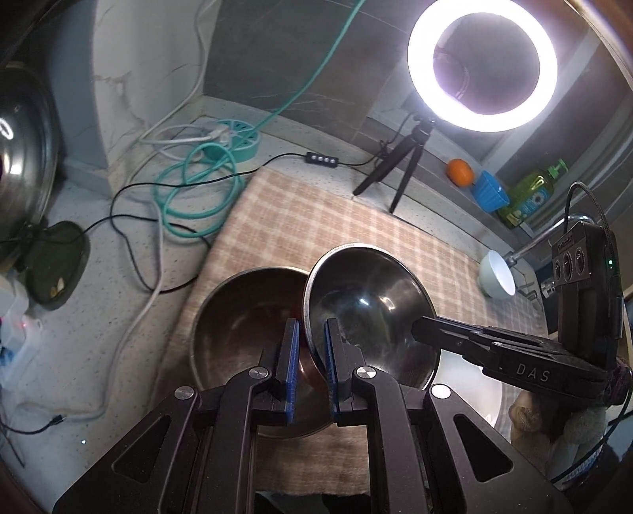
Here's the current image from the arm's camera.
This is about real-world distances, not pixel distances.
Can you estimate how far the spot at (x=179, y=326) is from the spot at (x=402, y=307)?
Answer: Approximately 21.2 cm
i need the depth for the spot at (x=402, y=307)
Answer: Approximately 18.2 cm
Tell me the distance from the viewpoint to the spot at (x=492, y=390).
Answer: Approximately 29.1 cm
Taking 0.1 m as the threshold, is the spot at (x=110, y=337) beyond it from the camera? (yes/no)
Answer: Yes
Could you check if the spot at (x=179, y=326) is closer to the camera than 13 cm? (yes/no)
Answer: No
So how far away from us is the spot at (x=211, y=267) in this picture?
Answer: Approximately 25.4 cm
